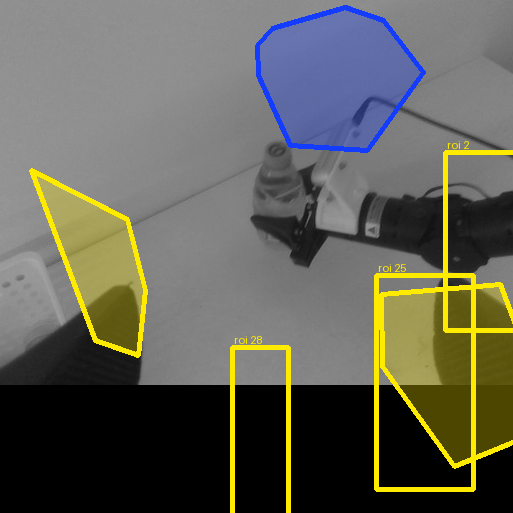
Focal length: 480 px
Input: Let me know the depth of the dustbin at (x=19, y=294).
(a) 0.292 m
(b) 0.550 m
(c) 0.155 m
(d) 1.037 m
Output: b
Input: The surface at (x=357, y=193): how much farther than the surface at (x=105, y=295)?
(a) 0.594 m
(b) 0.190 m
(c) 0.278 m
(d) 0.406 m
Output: d
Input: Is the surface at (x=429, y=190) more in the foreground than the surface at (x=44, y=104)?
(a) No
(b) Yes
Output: a
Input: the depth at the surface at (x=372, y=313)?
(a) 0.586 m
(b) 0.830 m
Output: a
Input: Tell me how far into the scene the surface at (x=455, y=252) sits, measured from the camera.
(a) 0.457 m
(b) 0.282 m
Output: a
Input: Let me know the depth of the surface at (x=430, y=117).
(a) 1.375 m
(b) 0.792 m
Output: b
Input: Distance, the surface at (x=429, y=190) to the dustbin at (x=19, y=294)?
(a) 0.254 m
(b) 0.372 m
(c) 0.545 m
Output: c
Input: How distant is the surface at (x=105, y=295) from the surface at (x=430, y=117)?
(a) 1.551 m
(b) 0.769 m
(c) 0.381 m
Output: b
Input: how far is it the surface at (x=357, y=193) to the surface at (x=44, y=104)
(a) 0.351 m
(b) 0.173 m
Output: a
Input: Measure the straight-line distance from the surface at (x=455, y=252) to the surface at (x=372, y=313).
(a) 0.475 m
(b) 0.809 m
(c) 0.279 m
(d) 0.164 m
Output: d
